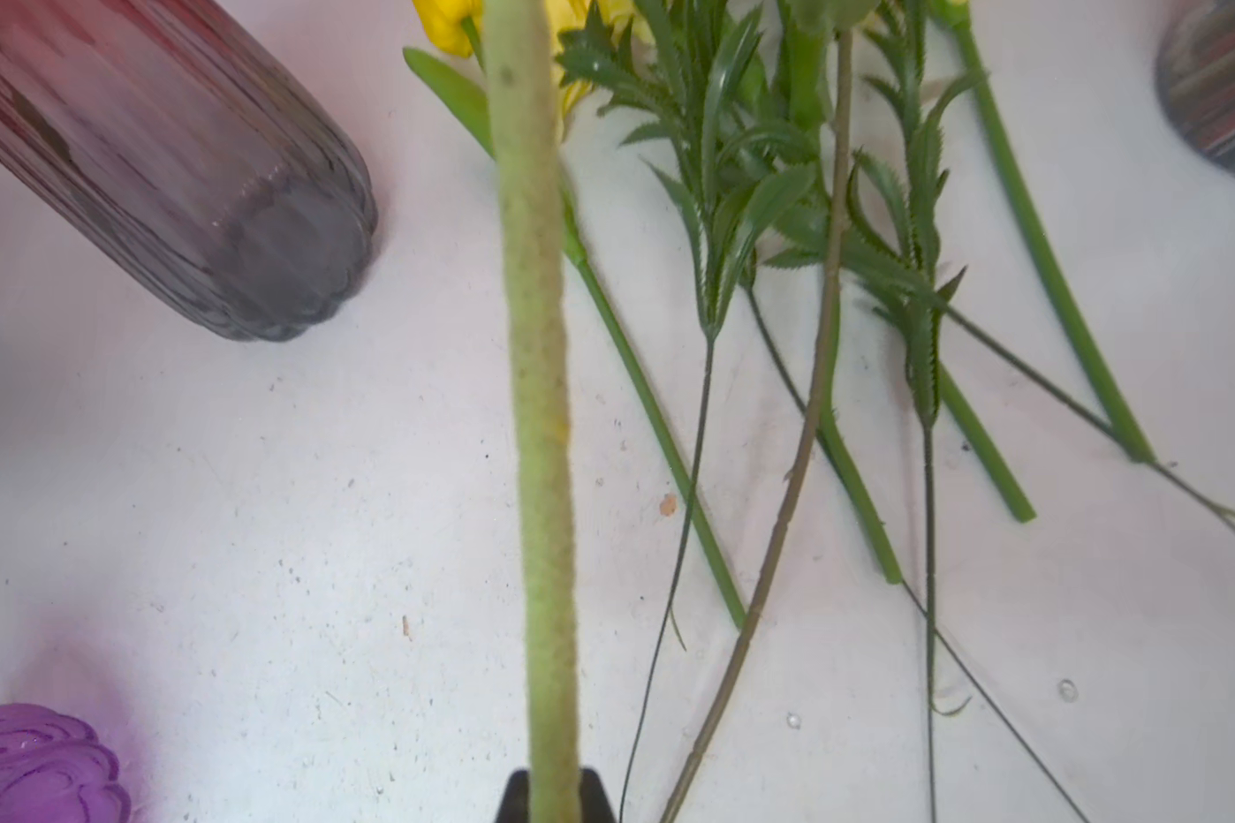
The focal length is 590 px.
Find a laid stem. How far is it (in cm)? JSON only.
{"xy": [958, 22], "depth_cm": 22.4}
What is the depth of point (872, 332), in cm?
21.4
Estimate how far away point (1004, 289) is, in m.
0.206
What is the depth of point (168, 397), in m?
0.293
